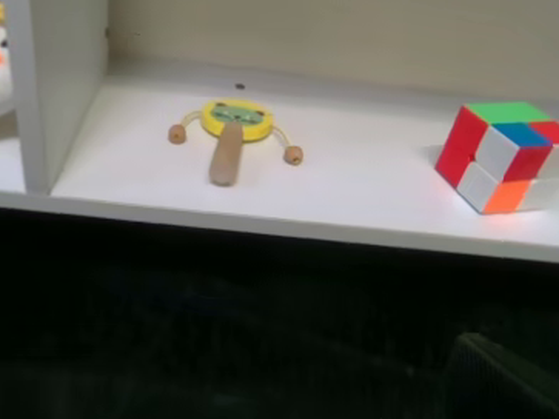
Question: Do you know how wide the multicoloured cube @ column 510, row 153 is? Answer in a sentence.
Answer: To grasp the multicoloured cube @ column 510, row 153, the gripper must open about 2.7 in.

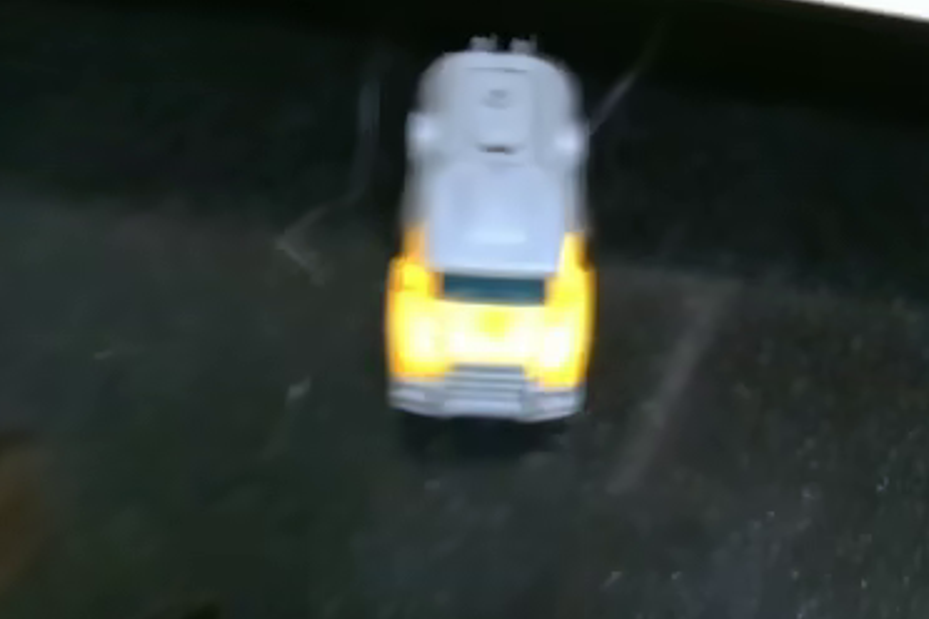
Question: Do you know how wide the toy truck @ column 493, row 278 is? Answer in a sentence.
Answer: To grasp the toy truck @ column 493, row 278, the gripper must open about 2.0 in.

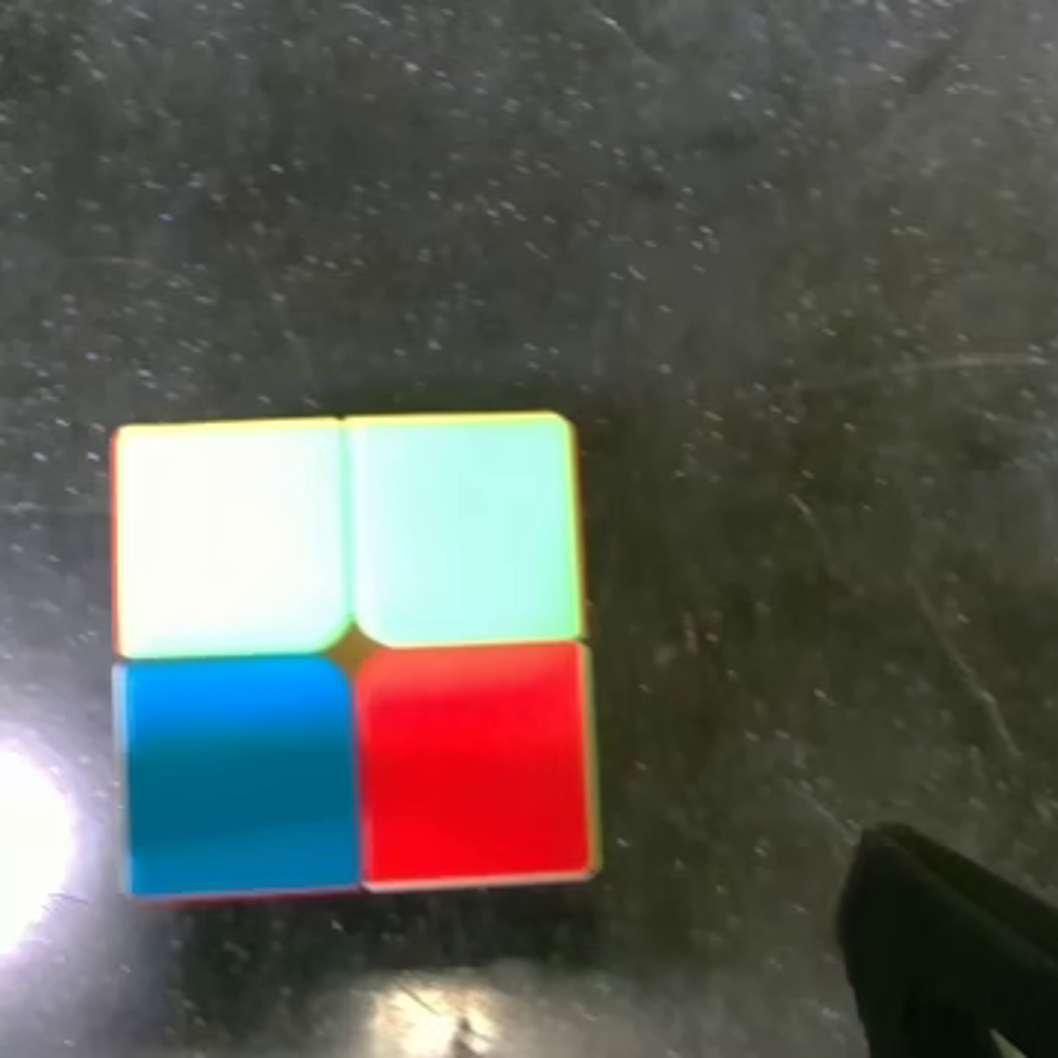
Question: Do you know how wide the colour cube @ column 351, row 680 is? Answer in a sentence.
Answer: To grasp the colour cube @ column 351, row 680, the gripper must open about 2.0 in.

